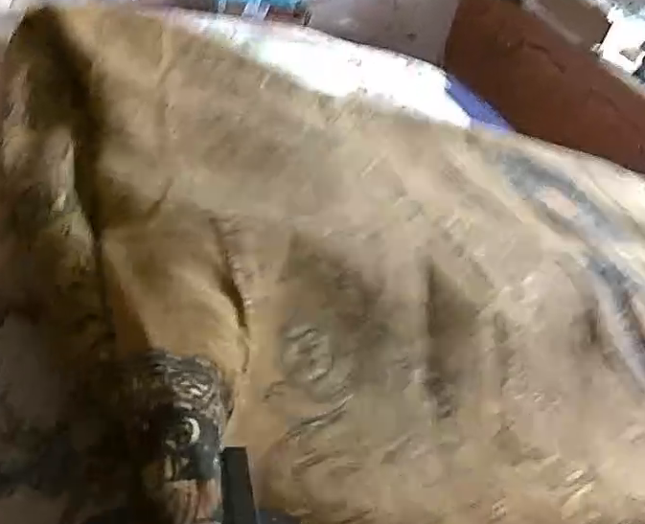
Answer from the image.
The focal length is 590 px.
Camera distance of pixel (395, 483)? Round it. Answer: 14 cm
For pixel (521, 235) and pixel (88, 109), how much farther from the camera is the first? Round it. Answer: 8 cm
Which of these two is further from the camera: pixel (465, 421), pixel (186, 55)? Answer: pixel (186, 55)
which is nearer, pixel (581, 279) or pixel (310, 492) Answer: pixel (310, 492)
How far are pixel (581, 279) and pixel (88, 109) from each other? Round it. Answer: 22 cm
